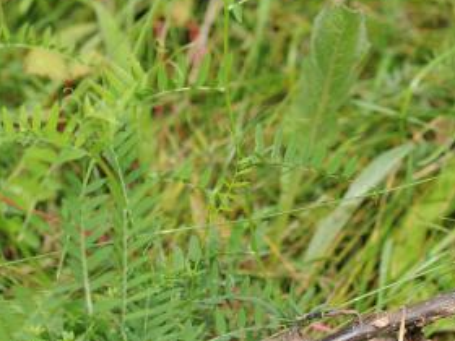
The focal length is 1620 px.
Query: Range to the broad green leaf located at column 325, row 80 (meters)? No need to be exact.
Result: It's 0.78 meters away.
